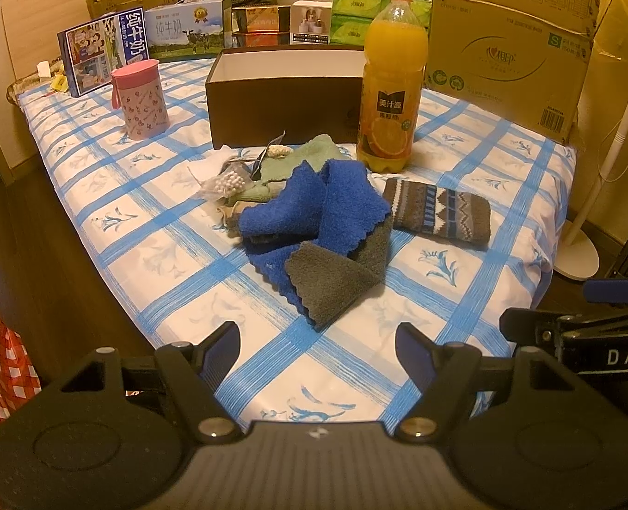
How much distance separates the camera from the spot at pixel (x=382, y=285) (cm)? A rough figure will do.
Its depth is about 35 cm.
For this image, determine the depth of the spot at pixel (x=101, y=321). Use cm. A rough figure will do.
Roughly 89 cm from the viewpoint.
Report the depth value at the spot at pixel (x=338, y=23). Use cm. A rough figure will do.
Around 77 cm.
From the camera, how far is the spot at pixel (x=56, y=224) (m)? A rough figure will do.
About 1.17 m.
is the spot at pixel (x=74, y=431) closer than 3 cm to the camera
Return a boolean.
False
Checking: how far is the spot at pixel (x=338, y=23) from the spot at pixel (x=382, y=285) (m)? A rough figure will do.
Somewhere around 0.77 m.
